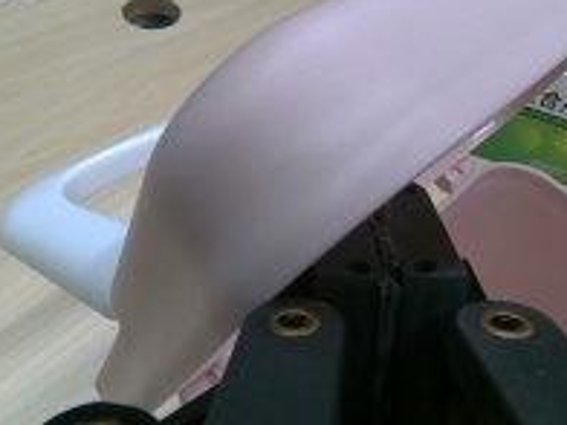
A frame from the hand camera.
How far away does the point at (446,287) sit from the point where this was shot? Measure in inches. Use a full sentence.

The camera is separated from the point at (446,287) by 3.2in.

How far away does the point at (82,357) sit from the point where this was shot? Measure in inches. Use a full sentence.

The camera is separated from the point at (82,357) by 13.4in.

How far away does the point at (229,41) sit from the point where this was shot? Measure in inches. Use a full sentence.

The camera is separated from the point at (229,41) by 20.8in.

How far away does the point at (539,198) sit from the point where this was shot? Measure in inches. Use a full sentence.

The camera is separated from the point at (539,198) by 11.4in.

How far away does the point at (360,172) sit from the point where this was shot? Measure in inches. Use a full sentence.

The camera is separated from the point at (360,172) by 3.0in.

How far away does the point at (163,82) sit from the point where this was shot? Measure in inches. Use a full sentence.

The camera is separated from the point at (163,82) by 19.1in.

